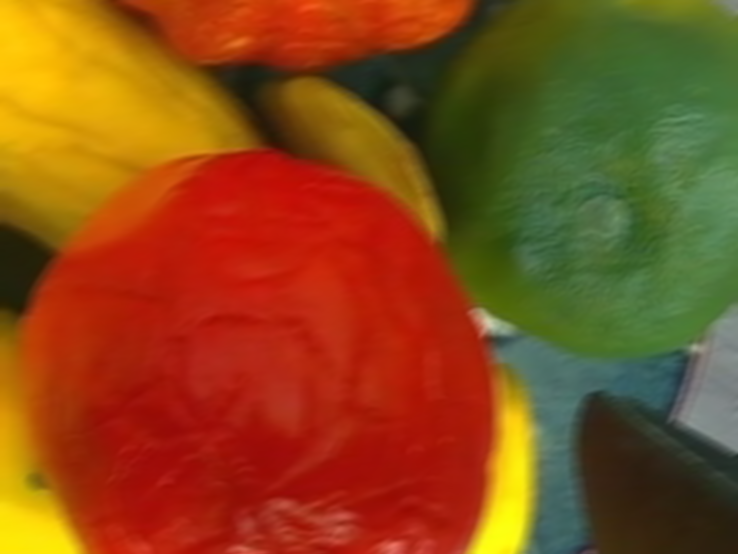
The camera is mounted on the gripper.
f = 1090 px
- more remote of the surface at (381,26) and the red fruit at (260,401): surface at (381,26)
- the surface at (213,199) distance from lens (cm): 15.2
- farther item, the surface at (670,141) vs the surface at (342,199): surface at (670,141)
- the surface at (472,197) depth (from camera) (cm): 20.1
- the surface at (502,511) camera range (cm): 21.3
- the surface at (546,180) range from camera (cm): 19.5
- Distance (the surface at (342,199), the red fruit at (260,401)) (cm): 3.6
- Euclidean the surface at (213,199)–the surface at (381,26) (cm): 5.4
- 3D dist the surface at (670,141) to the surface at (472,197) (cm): 3.6
